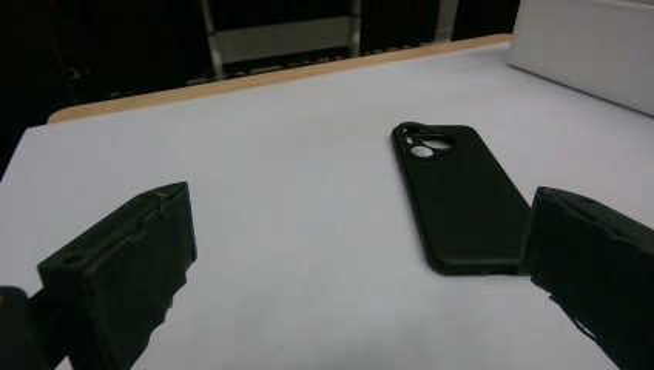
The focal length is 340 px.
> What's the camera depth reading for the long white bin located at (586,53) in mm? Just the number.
368
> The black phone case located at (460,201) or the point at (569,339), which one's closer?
point at (569,339)
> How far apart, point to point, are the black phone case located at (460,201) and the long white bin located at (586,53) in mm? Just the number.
291
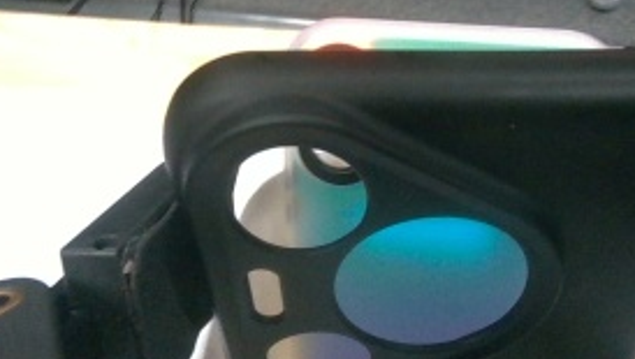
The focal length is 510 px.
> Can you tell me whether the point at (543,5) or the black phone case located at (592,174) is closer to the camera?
black phone case located at (592,174)
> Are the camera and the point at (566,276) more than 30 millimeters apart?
Yes.
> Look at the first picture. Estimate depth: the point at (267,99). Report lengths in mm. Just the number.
384
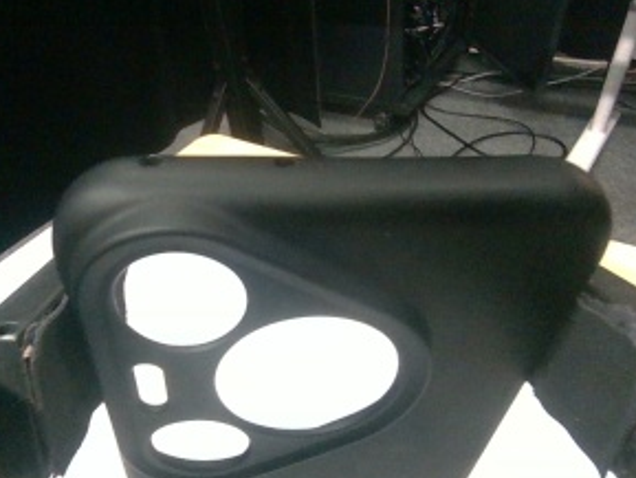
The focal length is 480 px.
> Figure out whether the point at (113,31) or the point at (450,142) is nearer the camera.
point at (113,31)
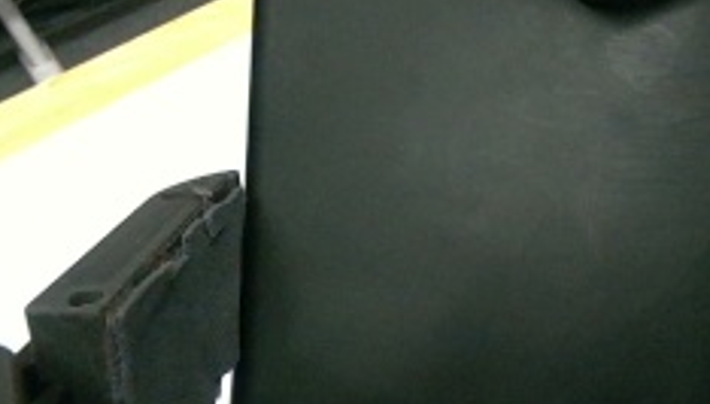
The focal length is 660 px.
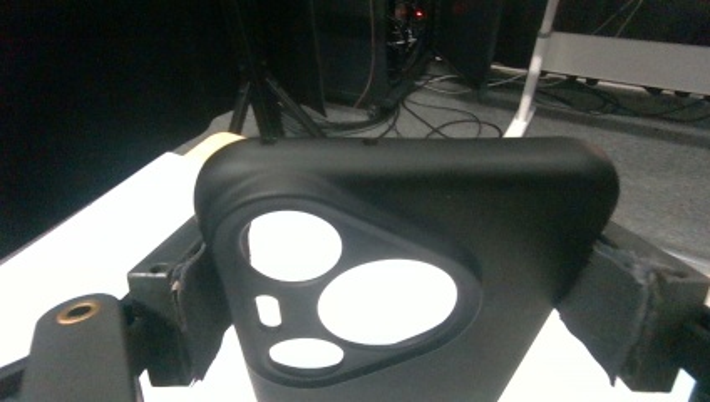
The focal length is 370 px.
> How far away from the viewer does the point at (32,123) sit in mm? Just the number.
922
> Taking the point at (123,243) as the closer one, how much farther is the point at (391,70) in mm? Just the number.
1216
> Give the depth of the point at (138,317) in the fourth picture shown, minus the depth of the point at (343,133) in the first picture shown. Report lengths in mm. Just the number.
-254
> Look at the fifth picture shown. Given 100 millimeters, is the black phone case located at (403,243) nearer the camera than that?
Yes.
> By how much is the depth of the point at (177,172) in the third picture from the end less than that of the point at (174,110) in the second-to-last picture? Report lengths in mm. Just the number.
318
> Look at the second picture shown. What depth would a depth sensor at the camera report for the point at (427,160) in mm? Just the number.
64
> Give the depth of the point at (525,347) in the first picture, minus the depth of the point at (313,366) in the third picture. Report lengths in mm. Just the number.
73
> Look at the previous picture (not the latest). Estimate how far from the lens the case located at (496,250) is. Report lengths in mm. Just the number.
83
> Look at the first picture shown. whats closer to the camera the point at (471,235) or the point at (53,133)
point at (471,235)
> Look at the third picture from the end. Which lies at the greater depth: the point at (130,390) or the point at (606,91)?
point at (606,91)
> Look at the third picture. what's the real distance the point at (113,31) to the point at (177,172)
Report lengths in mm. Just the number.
1361
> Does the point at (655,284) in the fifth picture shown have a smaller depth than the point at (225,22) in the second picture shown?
Yes.
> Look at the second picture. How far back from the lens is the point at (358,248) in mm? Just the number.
76
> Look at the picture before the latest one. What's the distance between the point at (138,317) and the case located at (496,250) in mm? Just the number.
43
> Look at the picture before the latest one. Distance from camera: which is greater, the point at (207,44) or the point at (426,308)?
point at (207,44)
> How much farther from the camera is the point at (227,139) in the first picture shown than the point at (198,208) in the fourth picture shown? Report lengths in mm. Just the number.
229
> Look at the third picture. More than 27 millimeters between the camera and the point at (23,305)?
Yes.
